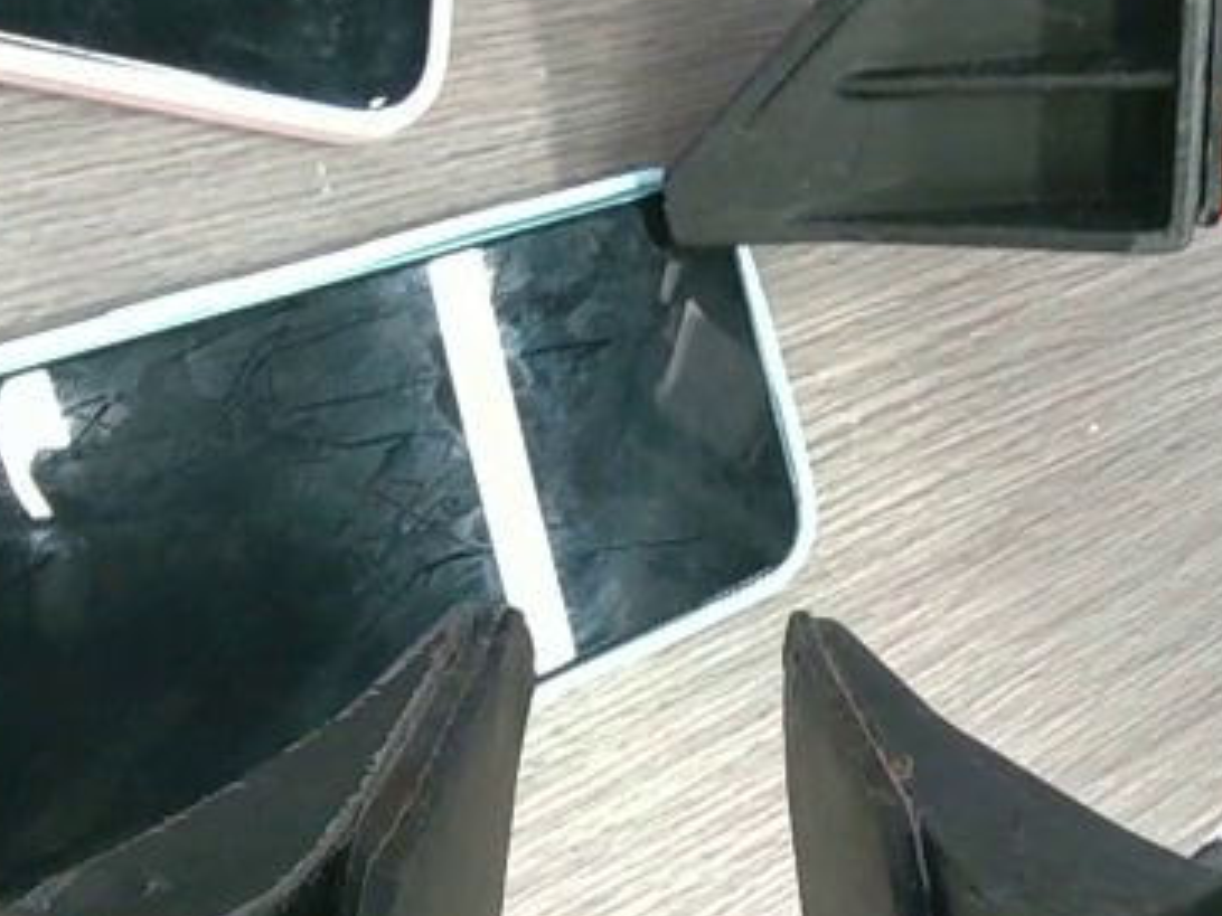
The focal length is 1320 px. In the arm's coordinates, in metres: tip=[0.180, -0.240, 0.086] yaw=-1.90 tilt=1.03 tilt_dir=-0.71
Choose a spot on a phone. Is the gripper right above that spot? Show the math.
Phone: at (88, 565)
Going straight down, the gripper lands at: (437, 623)
Error right in the picture: about -0.051 m
Error up in the picture: about 0.009 m
Picture right, in the arm's axes = (cos(yaw), sin(yaw)) = (cos(-1.90), sin(-1.90)) = (-0.323, -0.946)
Picture up, in the arm's axes = (-sin(yaw), cos(yaw)) = (0.946, -0.323)
Move = error right * picture right + error up * picture up = -0.051 * (-0.323, -0.946) + 0.009 * (0.946, -0.323) = (0.025, 0.045) m
Target = tip + move = (0.180, -0.240) + (0.025, 0.045) = (0.205, -0.195) m
Distance to move = sqrt(0.025^2 + 0.045^2) = 0.051 m
Lined up (within 0.02 m)? 0.051 >= 0.02, so no
